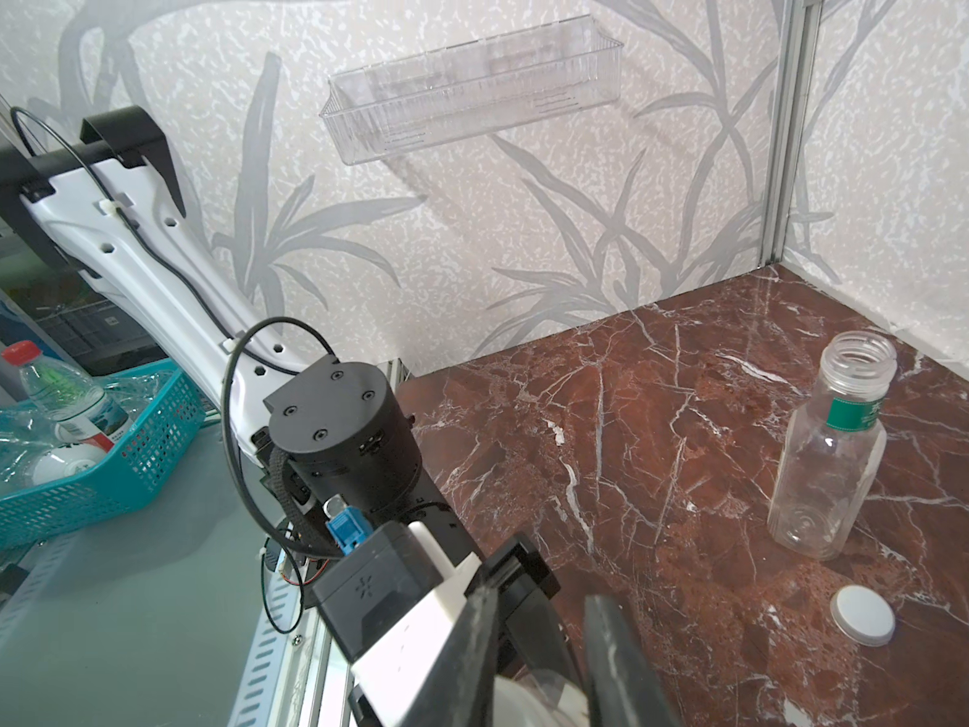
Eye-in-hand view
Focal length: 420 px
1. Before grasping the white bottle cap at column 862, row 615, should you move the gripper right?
yes
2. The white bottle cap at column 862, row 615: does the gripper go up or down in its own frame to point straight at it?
down
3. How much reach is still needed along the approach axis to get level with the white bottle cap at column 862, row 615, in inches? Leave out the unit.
6.2
